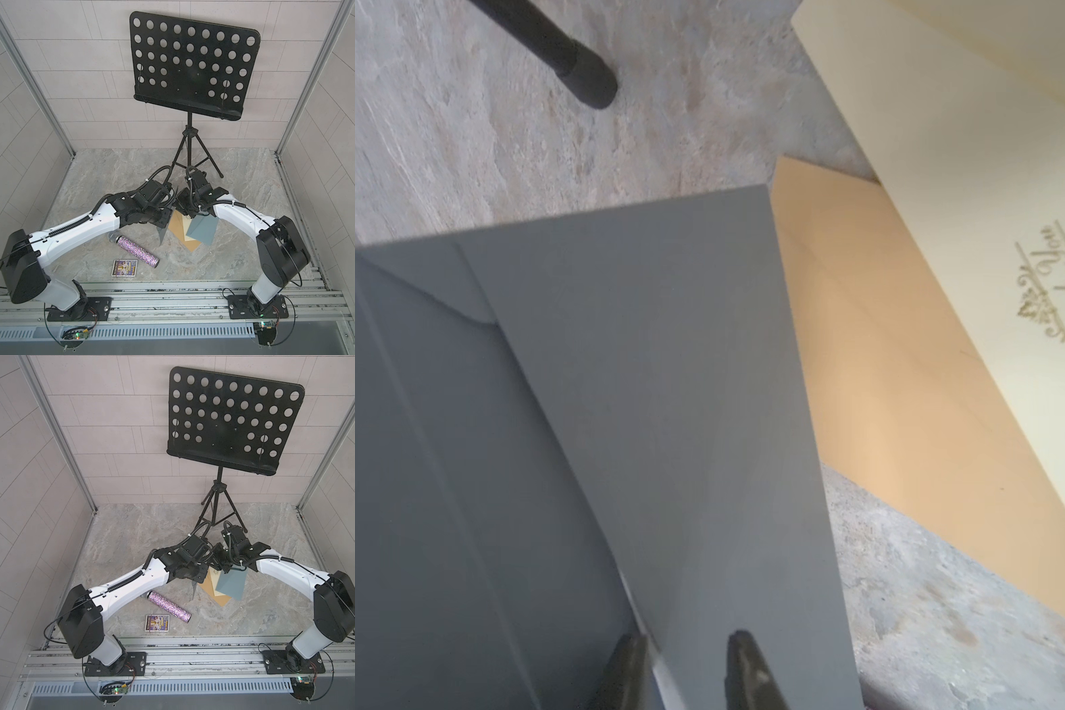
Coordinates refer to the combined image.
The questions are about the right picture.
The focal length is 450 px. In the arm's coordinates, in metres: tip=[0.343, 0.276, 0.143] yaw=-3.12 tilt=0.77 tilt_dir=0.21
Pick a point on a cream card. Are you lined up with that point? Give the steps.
Cream card: pixel (967, 194)
Spot straight below the gripper: (916, 393)
Error right in the image ≈ -0.004 m
Error up in the image ≈ 0.066 m
Image right, in the arm's axes = (cos(yaw), sin(yaw)) = (cos(-3.12), sin(-3.12)) = (-1.000, -0.022)
Image up, in the arm's axes = (-sin(yaw), cos(yaw)) = (0.022, -1.000)
Move = error right × image right + error up × image up = -0.004 × (-1.000, -0.022) + 0.066 × (0.022, -1.000) = (0.005, -0.066) m
Target = tip + move = (0.343, 0.276) + (0.005, -0.066) = (0.348, 0.210) m
Length of the move = √(0.005² + (-0.066)²) = 0.066 m
Lined up (within 0.02 m)? 0.066 ≥ 0.02, so no
